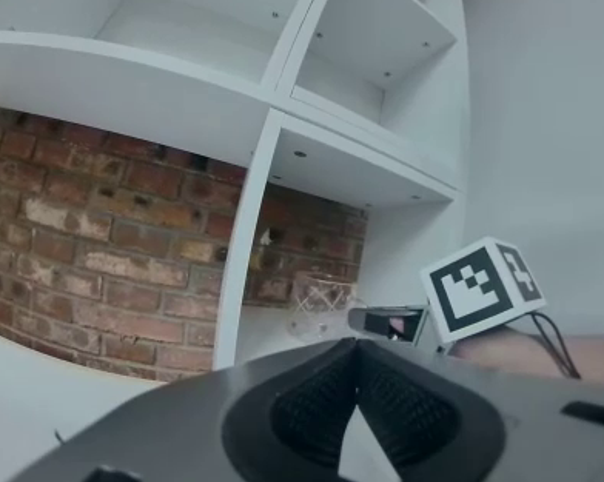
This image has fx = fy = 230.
| farther one between pixel column 446, row 142 and pixel column 549, row 180 | Pixel column 549, row 180 |
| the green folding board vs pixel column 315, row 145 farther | Not found |
| estimated depth of pixel column 202, row 237 | 48 cm |
| the cup range from camera | 29 cm |
